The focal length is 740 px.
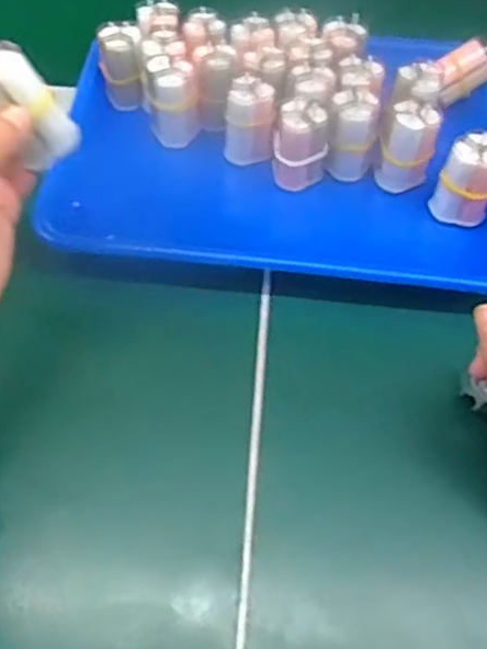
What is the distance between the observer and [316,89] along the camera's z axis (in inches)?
20.53

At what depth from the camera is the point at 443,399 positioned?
48.3 cm

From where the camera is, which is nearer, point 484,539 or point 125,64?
point 484,539

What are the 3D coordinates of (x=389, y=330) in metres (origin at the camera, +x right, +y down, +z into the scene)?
(0.096, 0.003, 0.497)

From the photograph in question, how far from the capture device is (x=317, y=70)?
0.527m

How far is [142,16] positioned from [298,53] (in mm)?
129

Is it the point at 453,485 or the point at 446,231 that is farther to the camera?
the point at 446,231

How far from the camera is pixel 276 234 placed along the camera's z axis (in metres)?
0.592

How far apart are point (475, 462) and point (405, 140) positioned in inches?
8.53

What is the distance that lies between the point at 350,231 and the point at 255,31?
0.172m

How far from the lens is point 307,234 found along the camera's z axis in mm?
584

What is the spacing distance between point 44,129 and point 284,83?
20.9cm

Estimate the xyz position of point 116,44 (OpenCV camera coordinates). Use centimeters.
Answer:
(-9.7, -21.4, 54.5)

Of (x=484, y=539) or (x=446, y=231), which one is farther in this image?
(x=446, y=231)

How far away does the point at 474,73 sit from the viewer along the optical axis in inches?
22.26

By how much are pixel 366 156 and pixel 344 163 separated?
0.020 metres

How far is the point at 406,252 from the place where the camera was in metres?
0.561

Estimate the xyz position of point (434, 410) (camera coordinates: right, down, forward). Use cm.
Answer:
(12.1, 5.3, 48.8)

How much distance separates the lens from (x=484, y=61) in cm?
55.9

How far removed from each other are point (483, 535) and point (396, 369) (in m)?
0.110

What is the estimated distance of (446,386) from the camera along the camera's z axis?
1.573ft
